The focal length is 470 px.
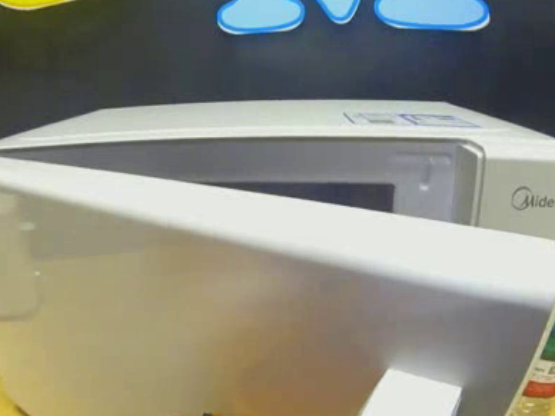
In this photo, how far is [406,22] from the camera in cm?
52.7

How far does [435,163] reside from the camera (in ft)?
0.725

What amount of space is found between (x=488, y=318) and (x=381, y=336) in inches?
1.08

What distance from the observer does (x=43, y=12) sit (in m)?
0.569

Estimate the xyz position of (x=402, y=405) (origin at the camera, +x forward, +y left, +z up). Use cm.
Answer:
(10.0, -3.2, -5.3)

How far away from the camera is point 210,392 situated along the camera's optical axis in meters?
0.148

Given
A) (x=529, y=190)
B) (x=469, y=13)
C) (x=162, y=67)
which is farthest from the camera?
(x=162, y=67)

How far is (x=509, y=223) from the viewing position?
8.63 inches

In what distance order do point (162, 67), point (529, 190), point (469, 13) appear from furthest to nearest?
point (162, 67)
point (469, 13)
point (529, 190)

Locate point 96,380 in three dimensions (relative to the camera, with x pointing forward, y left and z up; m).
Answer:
(0.193, 0.082, -0.093)

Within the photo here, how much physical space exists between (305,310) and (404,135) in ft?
0.449

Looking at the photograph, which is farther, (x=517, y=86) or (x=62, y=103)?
(x=62, y=103)

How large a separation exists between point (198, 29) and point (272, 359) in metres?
0.554

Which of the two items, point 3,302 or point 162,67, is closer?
point 3,302

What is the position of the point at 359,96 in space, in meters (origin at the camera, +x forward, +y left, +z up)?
(0.568, -0.106, 0.160)

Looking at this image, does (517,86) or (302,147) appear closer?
(302,147)

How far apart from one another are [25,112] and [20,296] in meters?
0.524

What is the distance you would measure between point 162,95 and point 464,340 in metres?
0.578

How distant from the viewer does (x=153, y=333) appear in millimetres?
154

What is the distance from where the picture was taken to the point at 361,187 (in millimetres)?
227

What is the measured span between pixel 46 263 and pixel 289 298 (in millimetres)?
120

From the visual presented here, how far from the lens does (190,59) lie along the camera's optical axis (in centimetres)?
58.3

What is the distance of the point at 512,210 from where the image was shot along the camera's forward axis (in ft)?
0.710
